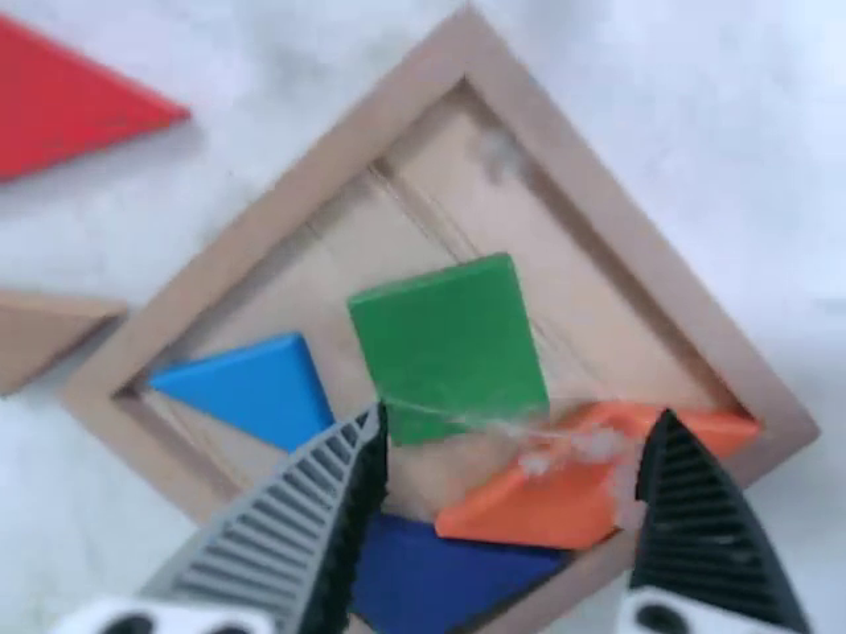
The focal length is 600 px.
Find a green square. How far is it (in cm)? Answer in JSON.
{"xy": [450, 342], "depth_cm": 13.3}
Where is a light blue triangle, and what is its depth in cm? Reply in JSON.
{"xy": [251, 390], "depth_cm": 13.7}
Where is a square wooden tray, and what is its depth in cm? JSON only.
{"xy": [582, 200], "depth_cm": 12.7}
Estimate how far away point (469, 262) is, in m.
0.132
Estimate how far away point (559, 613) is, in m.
0.147
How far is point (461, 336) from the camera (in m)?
0.132
